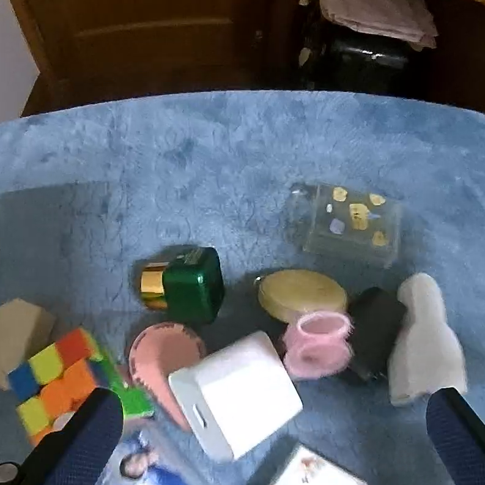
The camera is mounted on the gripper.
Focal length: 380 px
<question>A puck slides from the colour cube at pixel (55, 385) horizontally toward the right border of the image. Will it go over the image's central vertical line?</question>
<answer>Yes.</answer>
<question>If this photo were flipped vertically, top to bottom, would the beige block at pixel (15, 340) be on the left or right side of the white cube charger?</question>
<answer>Left.</answer>
<question>Camera's view: is leftward or rightward the way to push the pink cylinder at pixel (318, 345) so it ends up touching the colour cube at pixel (55, 385)?</question>
<answer>Leftward.</answer>
<question>To nest the pink cylinder at pixel (318, 345) onto the white cube charger, which horizontal direction must the pink cylinder at pixel (318, 345) move as the camera sees it: right or left?</question>
<answer>Left.</answer>
